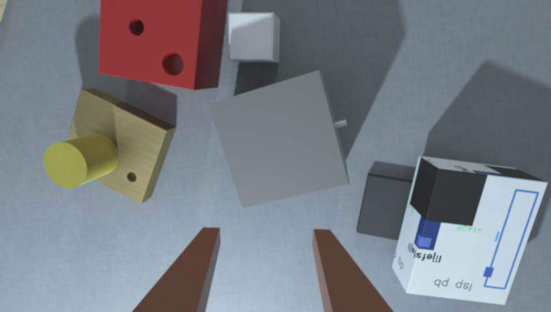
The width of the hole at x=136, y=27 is 1 cm.
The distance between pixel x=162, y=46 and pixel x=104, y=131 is 11 cm.
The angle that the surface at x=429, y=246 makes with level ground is 8 deg.
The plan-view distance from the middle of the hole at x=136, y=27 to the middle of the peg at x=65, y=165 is 12 cm.
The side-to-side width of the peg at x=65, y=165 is 4 cm.
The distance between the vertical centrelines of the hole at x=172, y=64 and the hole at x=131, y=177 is 11 cm.
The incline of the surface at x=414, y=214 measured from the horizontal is 82 deg.
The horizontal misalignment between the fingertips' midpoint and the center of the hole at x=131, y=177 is 15 cm.
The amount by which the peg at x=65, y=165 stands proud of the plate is 4 cm.
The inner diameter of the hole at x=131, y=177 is 1 cm.
